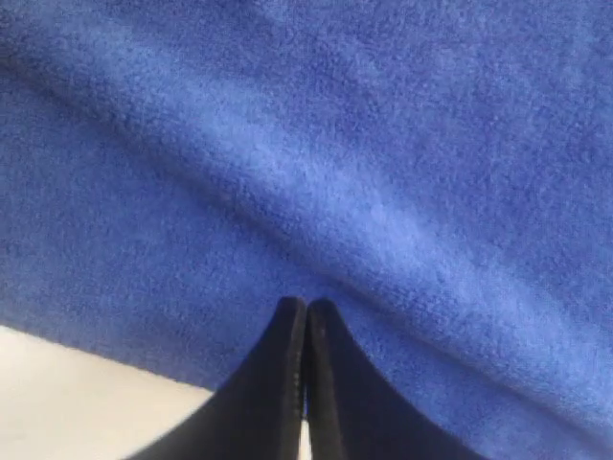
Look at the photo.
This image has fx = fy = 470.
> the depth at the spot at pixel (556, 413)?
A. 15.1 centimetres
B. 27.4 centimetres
A
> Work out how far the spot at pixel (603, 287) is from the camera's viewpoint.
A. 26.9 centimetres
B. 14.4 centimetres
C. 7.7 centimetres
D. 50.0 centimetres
B
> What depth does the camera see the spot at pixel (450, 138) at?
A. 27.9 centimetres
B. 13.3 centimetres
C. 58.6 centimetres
B
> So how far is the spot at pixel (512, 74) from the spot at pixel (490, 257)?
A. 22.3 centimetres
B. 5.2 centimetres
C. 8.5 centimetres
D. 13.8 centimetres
B
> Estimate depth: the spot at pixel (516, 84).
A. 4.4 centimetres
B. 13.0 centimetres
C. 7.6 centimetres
B
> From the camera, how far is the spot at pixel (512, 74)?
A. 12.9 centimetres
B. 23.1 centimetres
A
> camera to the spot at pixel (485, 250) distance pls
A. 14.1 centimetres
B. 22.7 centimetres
A
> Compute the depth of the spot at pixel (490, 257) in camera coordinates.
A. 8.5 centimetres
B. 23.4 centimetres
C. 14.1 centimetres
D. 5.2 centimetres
C
